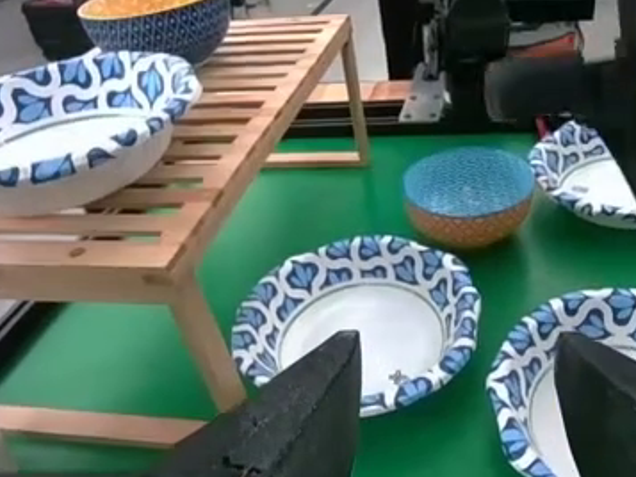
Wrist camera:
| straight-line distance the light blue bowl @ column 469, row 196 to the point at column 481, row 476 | 274 mm |
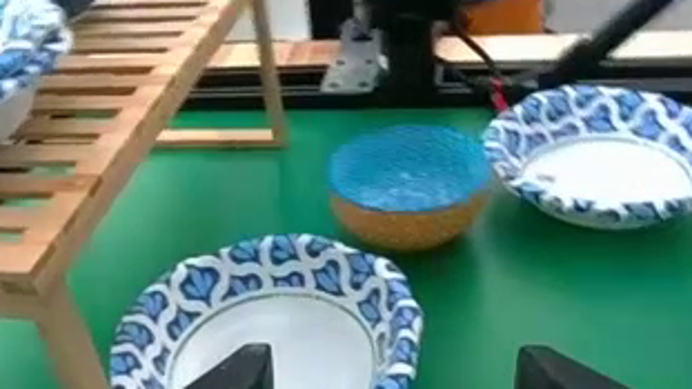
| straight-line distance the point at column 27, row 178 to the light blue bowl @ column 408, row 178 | 290 mm |
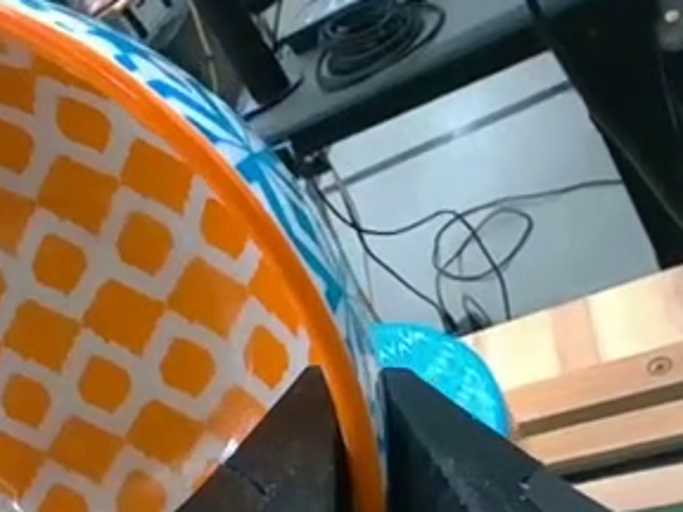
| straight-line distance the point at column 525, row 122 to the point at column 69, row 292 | 2459 mm |
